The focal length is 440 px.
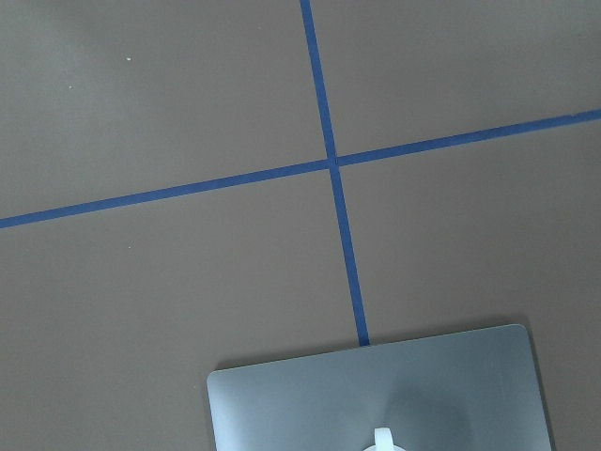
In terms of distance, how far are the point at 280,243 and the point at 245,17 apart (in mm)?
242

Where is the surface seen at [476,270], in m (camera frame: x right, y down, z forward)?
(0.170, 0.041, 0.420)

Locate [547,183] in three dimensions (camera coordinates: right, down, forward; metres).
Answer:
(0.237, -0.042, 0.419)

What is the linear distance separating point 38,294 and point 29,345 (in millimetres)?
53

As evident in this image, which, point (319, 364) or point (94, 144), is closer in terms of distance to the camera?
point (319, 364)

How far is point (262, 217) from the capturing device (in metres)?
0.443

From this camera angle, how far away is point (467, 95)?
1.419ft

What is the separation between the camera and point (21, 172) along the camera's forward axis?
47.1 centimetres

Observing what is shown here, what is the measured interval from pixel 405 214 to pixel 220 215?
18.7cm

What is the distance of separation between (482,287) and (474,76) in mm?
209

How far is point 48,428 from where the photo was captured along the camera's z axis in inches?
17.58

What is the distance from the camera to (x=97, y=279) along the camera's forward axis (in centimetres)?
45.5

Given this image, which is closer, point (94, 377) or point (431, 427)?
point (431, 427)

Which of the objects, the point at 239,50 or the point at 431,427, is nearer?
the point at 431,427

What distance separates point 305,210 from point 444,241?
0.139 metres

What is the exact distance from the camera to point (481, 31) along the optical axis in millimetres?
436

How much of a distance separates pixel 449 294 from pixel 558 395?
5.29 inches

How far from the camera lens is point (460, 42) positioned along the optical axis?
17.20 inches

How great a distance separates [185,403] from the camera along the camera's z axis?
43.6 centimetres

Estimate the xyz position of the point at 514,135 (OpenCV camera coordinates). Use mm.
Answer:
(209, -90, 426)

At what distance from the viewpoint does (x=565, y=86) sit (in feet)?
1.392
